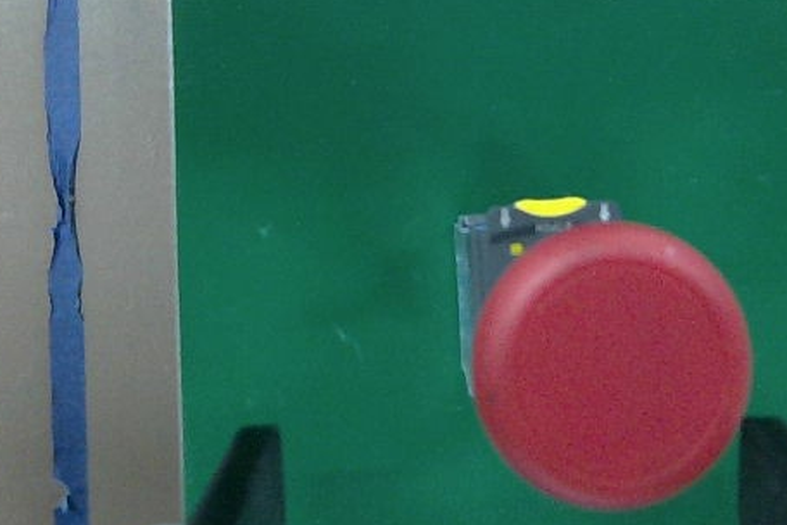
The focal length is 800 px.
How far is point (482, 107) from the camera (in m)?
0.178
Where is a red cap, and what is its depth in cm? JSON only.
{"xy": [611, 365], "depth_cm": 13.6}
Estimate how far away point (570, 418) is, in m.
0.135
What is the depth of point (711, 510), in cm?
18.2
